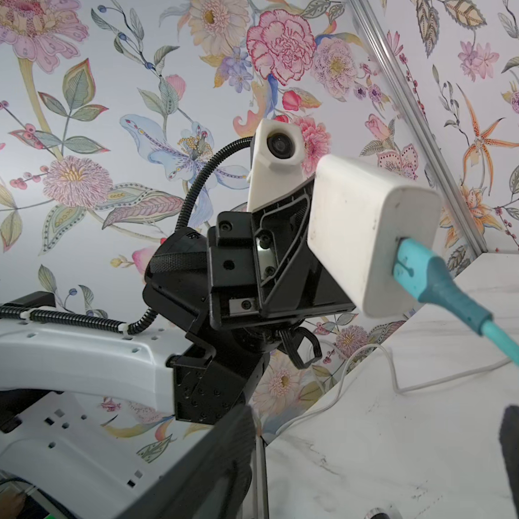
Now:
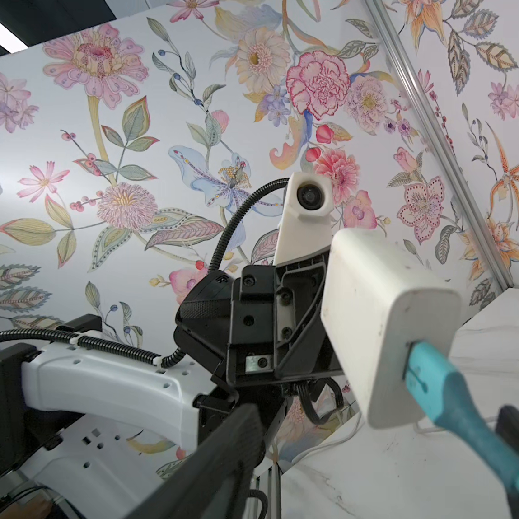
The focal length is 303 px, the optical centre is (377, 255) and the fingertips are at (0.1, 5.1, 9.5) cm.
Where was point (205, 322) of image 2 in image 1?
[178, 277]
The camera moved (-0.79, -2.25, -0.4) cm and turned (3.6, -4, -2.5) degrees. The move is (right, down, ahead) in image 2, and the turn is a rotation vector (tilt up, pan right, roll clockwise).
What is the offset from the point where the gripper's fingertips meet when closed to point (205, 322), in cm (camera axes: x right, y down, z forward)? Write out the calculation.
Same point in image 1: (178, 277)
Lens distortion: small, but non-square pixels can throw off triangulation
Depth by eye ≈ 23.4 cm
Right of the camera ≈ -13.3 cm
Down from the camera ≈ 4.9 cm
From the fingertips = (right, down, depth) - fingertips = (-13.3, 4.9, 23.4) - (0.1, 5.1, 9.5) = (-13.4, -0.2, 13.9) cm
Between the fingers? no
